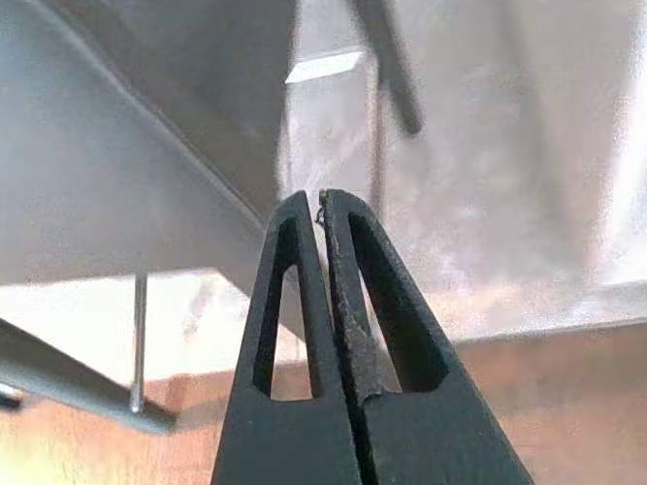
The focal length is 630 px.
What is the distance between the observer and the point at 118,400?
2.255 ft

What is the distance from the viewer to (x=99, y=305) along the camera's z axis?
921 mm

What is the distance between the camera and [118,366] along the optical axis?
2.858ft

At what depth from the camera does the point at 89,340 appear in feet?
2.951
